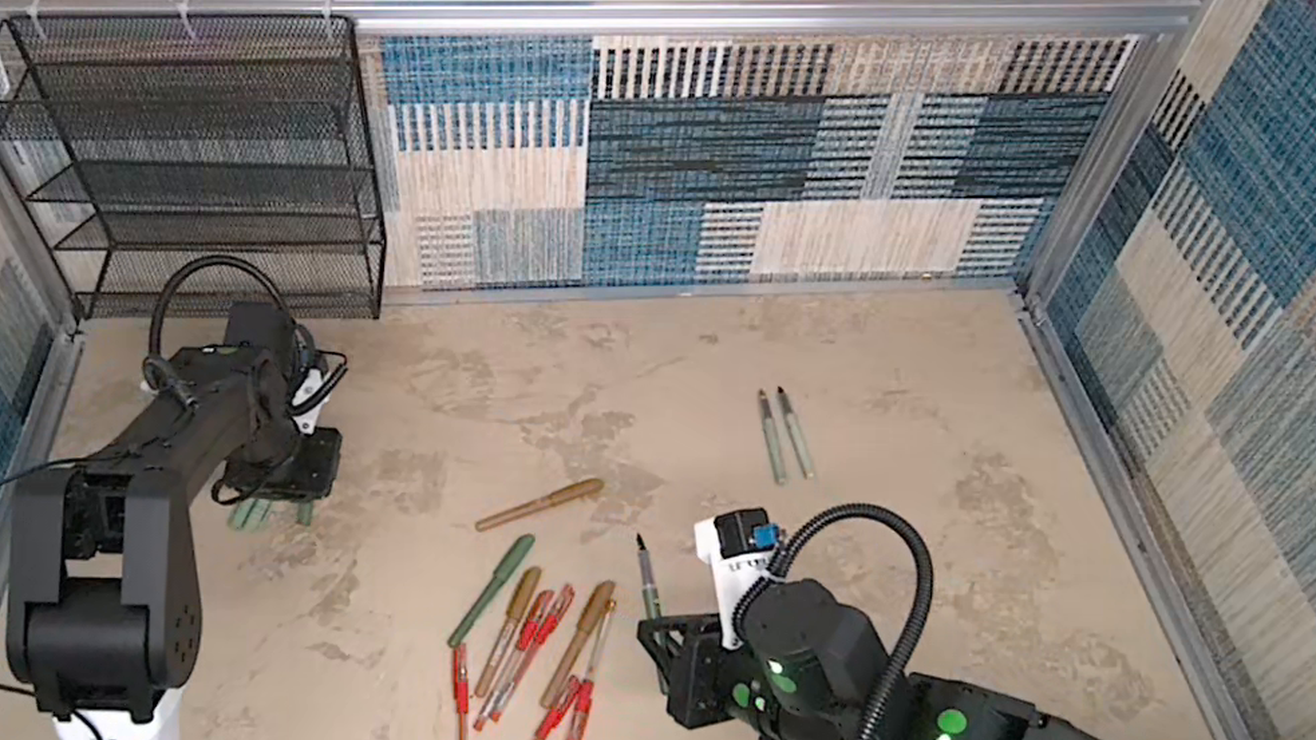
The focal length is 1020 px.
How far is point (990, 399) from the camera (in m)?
1.130
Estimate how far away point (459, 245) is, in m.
1.213
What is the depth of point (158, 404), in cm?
68.3
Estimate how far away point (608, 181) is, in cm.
115.2
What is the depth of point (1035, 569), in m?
0.990
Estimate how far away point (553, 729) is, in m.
0.890
